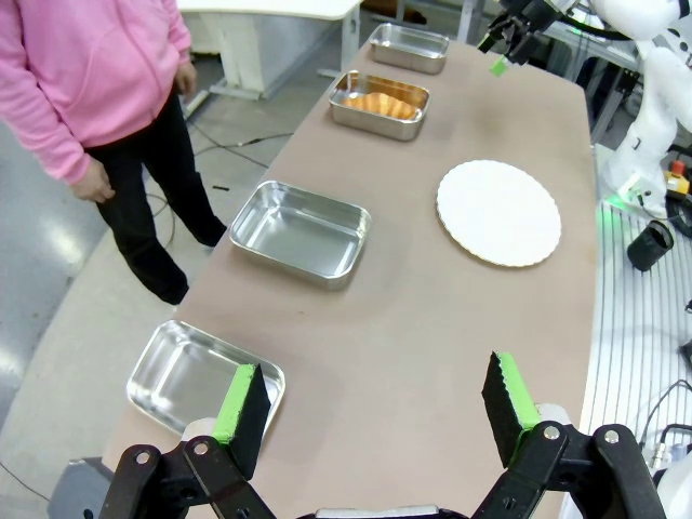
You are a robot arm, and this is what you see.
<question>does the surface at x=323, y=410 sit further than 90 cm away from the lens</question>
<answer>No.</answer>
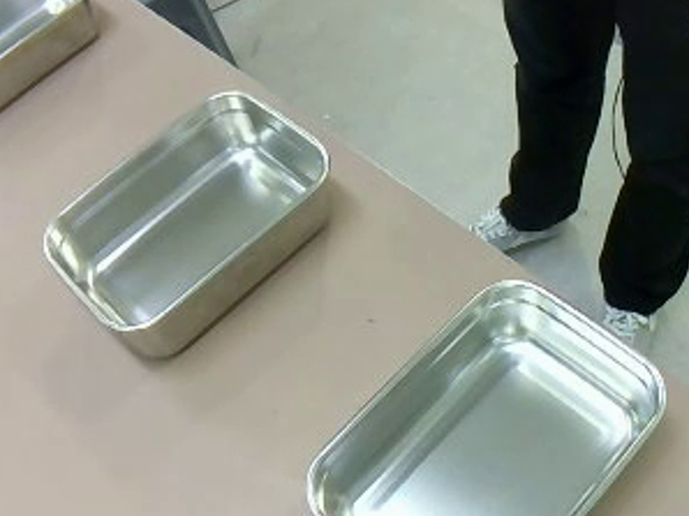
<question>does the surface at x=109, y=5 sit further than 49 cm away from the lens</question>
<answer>Yes.</answer>
